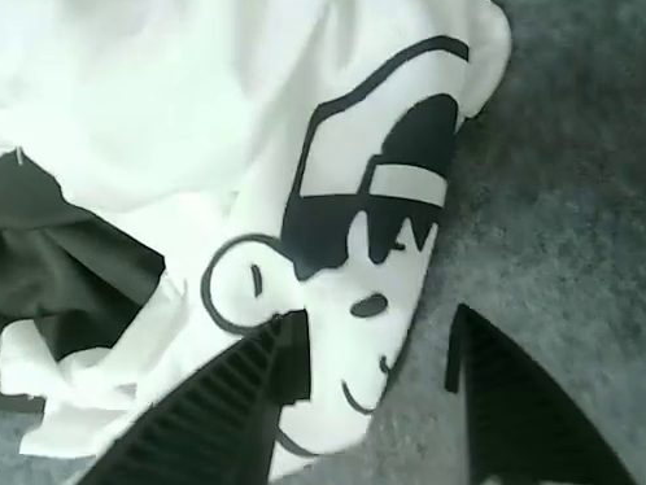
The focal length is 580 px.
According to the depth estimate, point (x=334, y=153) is 0.155 meters from the camera.
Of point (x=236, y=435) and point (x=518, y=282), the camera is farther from point (x=518, y=282).
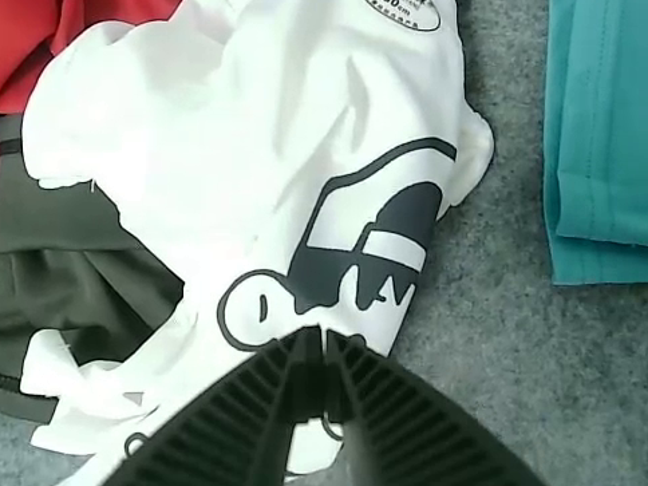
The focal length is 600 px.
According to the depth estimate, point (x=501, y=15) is 0.250 meters from the camera.
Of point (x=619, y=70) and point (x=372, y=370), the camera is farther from point (x=619, y=70).
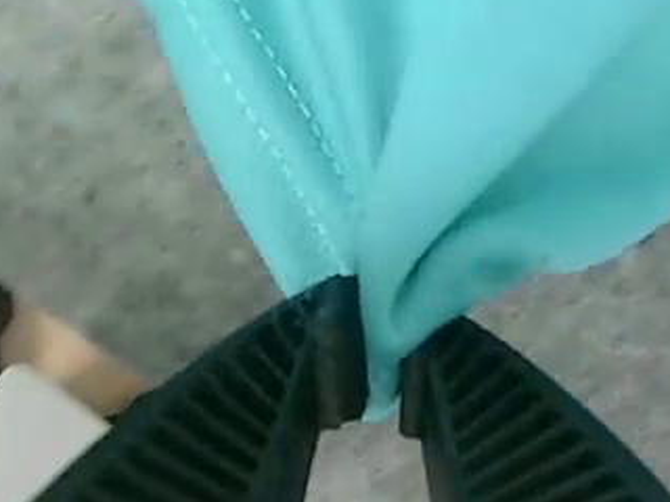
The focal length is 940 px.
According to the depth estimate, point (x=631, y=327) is 0.208 meters from the camera.
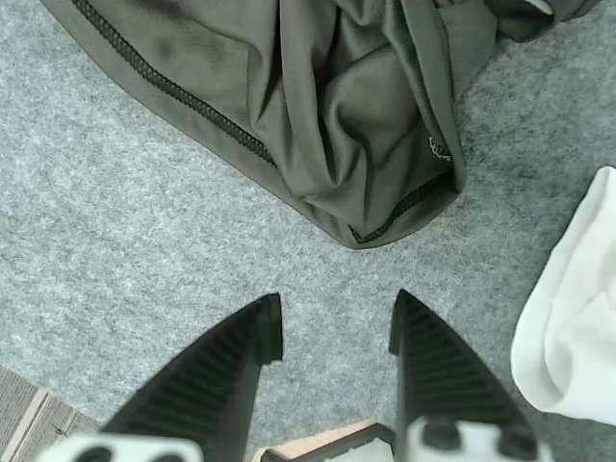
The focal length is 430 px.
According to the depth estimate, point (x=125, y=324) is 0.239 meters from the camera.
